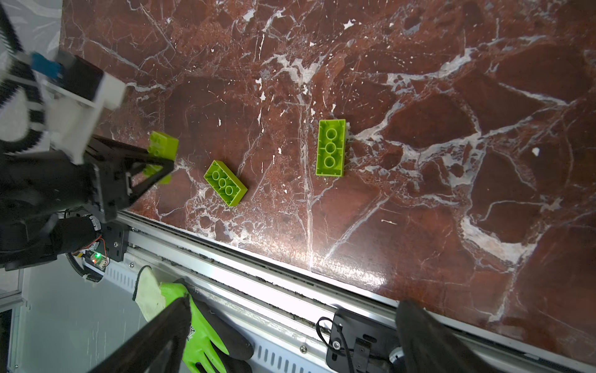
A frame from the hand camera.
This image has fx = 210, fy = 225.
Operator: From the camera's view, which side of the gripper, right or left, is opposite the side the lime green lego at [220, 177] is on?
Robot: right
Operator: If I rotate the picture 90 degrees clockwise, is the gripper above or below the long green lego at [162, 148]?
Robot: below
